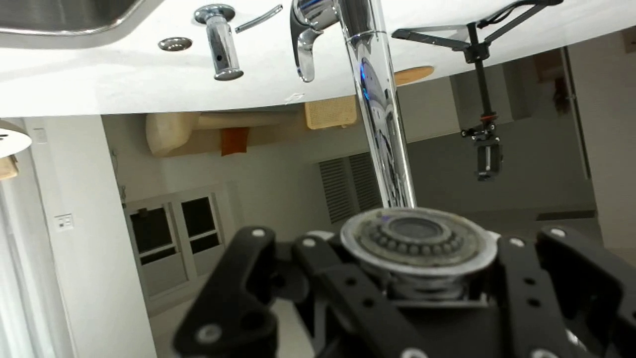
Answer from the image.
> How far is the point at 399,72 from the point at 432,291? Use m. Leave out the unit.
1.119
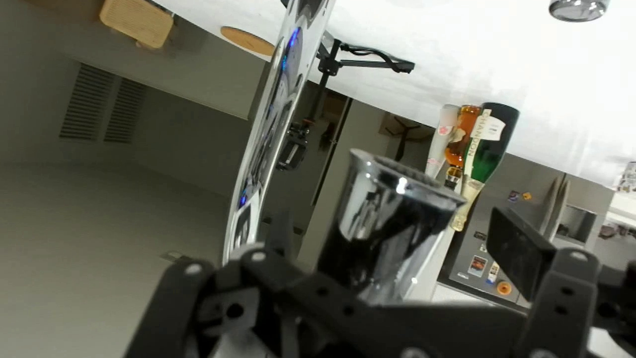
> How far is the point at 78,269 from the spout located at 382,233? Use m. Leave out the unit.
3.674
